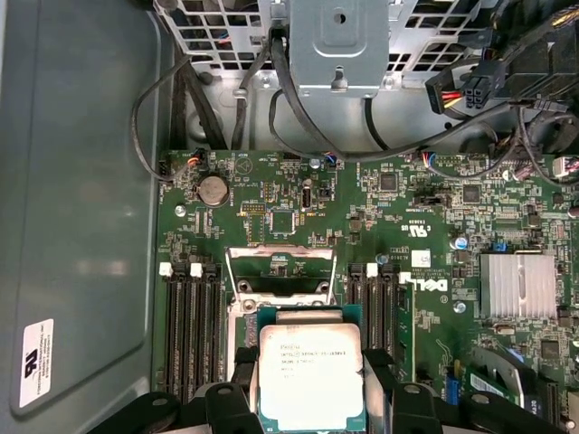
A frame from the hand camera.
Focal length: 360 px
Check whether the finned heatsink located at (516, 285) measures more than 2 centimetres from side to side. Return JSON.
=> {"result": true}
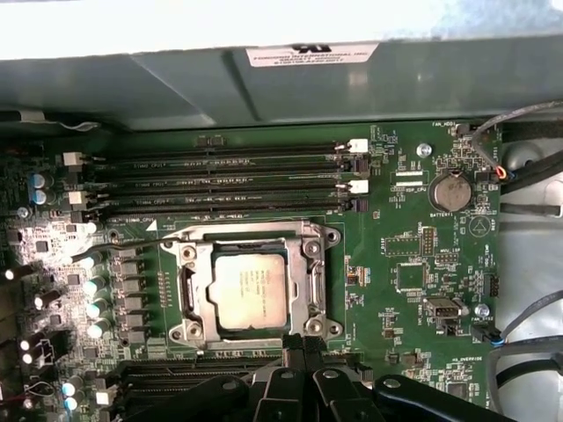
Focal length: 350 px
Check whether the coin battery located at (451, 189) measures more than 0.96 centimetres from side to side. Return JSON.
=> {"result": true}
